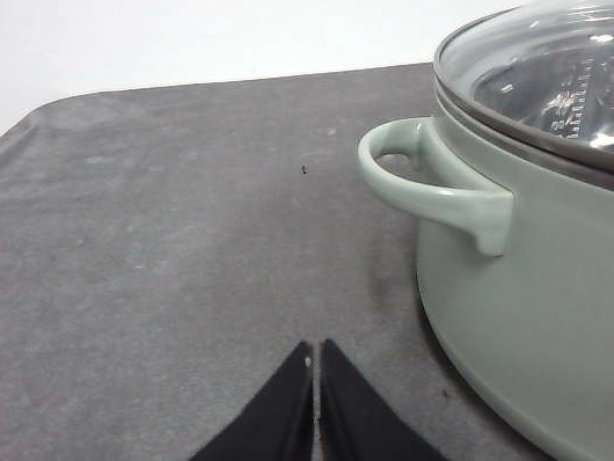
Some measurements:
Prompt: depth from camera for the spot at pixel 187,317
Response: About 325 mm.

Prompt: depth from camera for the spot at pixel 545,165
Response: About 155 mm.

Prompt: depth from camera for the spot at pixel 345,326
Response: About 305 mm.

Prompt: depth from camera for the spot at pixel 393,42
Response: About 702 mm.

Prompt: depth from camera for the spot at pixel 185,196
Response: About 458 mm.

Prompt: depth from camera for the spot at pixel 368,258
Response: About 356 mm.

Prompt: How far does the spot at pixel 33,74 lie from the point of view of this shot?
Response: About 719 mm.

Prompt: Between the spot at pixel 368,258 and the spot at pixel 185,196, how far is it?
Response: About 185 mm.

